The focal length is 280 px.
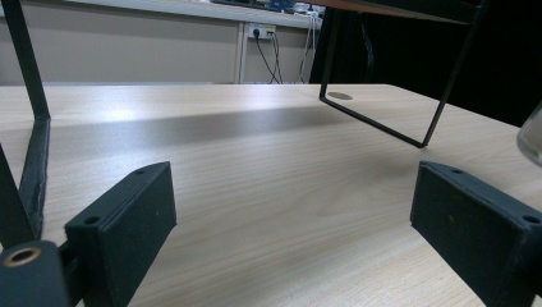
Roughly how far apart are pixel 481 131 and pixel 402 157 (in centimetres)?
25.8

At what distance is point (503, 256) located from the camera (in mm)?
67

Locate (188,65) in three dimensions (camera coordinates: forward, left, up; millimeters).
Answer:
(1391, 412, 442)

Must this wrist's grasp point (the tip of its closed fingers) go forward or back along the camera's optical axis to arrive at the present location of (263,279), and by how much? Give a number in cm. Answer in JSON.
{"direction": "forward", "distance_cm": 5.4}

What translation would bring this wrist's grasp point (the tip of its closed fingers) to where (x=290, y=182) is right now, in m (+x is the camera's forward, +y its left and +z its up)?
(0.157, -0.010, -0.020)

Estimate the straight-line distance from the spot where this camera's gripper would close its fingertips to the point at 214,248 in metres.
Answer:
0.101

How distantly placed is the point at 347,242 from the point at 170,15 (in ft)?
4.466

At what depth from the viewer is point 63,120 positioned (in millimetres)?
322

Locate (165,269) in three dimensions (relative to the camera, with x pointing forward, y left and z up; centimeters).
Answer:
(16.5, 6.3, -6.9)

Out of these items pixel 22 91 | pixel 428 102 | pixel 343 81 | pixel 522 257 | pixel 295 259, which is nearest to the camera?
pixel 522 257

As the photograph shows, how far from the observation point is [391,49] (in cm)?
124.3

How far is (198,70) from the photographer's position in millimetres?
1426

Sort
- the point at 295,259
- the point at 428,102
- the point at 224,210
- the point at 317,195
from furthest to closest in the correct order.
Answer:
the point at 428,102, the point at 317,195, the point at 224,210, the point at 295,259

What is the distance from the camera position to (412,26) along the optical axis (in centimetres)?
114.5

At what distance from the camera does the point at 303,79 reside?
1.753 meters

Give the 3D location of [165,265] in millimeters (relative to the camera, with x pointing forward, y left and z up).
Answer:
(167, 64, -67)

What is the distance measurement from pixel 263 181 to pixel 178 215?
8.8 cm

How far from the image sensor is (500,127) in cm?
53.0

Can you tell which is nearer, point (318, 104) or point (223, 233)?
point (223, 233)

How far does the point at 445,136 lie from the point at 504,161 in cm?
8.7

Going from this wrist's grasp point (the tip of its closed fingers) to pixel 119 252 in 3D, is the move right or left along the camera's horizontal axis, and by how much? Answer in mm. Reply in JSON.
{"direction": "left", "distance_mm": 45}

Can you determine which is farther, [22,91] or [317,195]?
[22,91]

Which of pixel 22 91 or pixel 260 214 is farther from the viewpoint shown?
pixel 22 91

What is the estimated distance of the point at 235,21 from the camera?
1.405 metres

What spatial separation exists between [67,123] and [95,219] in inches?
12.69

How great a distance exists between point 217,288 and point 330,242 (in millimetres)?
88

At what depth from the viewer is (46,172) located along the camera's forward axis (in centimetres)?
23.2
